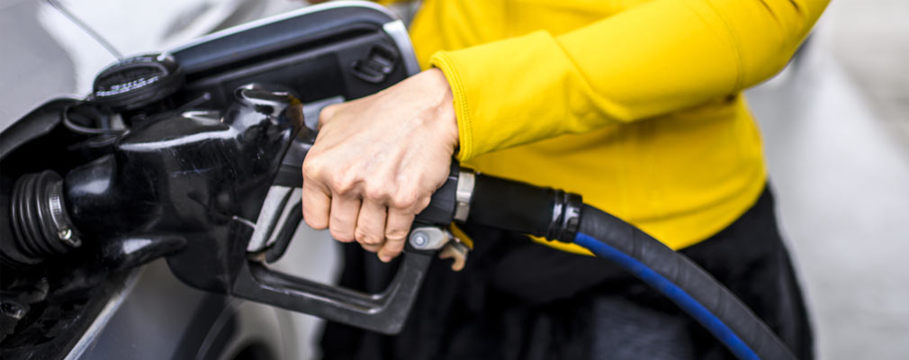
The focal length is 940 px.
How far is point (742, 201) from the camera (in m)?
0.981
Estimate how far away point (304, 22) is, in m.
0.847
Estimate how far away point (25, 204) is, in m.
0.717
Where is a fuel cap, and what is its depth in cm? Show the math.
Position in the image: (138, 82)
Opposite edges: (93, 94), (181, 70)
Size in pixels = √((181 − 93)² + (94 − 70)²) = 91 px
True size ≈ 7.6 cm
Distance = focal length × true size / size in pixels = 940 × 7.6 / 91 = 78.5 cm
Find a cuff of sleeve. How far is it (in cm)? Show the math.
Position in the image: (458, 103)
Opposite edges: (443, 51), (471, 157)
Size in pixels = √((471 − 443)² + (157 − 51)²) = 110 px
True size ≈ 8.4 cm
Distance = focal length × true size / size in pixels = 940 × 8.4 / 110 = 71.8 cm
